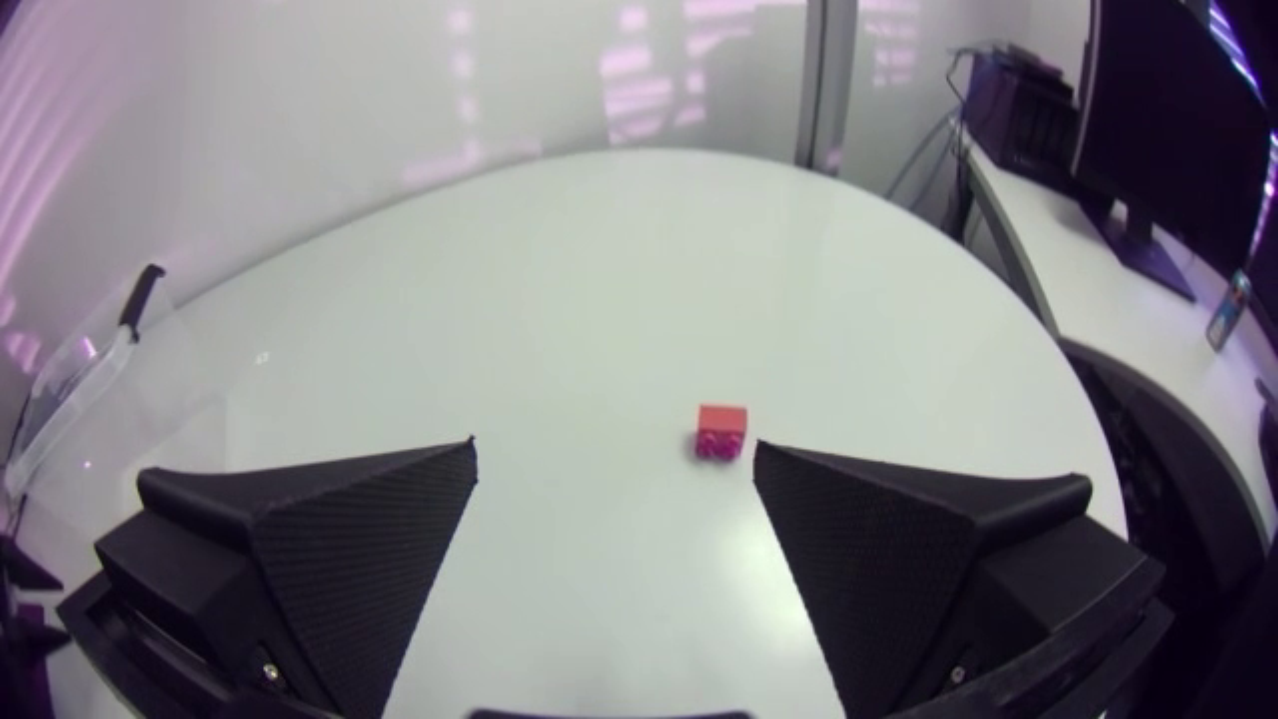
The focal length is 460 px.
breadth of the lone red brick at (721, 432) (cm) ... 3.2
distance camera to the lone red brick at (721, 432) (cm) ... 27.5
